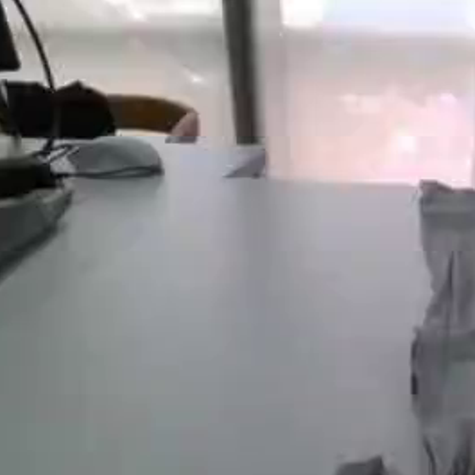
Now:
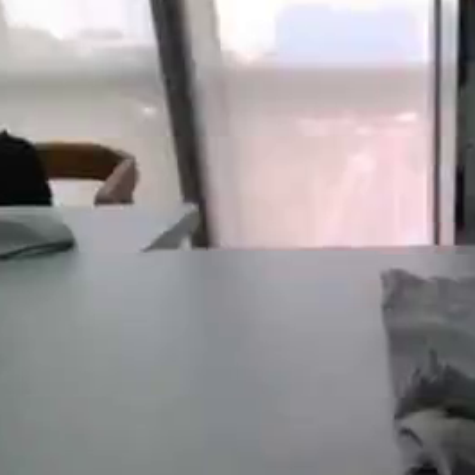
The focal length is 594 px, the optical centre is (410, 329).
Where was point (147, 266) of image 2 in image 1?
[226, 191]
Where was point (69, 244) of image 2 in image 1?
[157, 169]
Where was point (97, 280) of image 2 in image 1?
[188, 197]
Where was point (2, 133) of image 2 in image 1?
[76, 83]
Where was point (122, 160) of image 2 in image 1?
[185, 113]
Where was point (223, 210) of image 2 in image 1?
[275, 163]
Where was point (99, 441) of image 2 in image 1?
[211, 300]
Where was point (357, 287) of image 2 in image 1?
[414, 214]
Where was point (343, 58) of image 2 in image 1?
[400, 25]
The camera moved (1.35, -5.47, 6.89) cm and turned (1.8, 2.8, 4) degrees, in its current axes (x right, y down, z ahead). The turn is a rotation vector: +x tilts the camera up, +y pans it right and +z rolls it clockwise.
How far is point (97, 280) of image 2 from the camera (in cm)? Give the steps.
Same point in image 1: (188, 197)
Lens distortion: small
Without the rotation = (188, 197) rotated by (-1.8, -2.8, -4) degrees = (148, 231)
Disparity in x = 148 - 97 = 51 px
Pixels from centre = 148 - 410 = -262 px
Depth = (focal length * move right - pixels from centre * move ahead) / disparity = (594 * 1.35 - (-262) * 6.89) / 51 = (801.9 - (-1805.18)) / 51 = 2607.08 / 51 = 51.1 cm
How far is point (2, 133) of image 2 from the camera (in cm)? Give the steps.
Same point in image 1: (76, 83)
Lens distortion: too large to triangulate
Estimated depth ~ 146.2 cm
